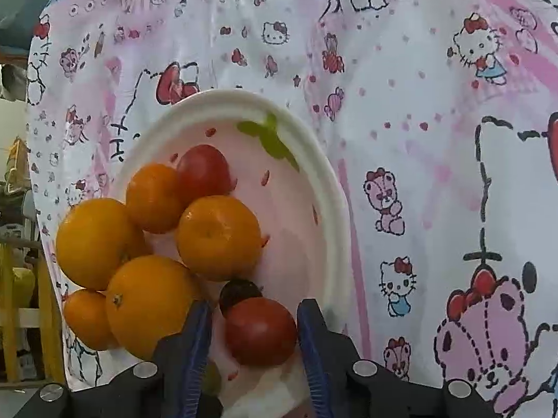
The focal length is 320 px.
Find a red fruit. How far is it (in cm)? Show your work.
Pixel: (203, 172)
Edge pixels: (177, 179), (228, 165)
Size in the image = sqrt((228 - 177)**2 + (179 - 165)**2) = 53 px
True size ~ 3.0 cm
Depth = focal length * true size / size in the image = 320 * 3.0 / 53 = 18.1 cm
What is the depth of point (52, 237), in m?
0.351
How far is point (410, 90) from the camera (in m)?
0.121
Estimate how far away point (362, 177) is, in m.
0.132
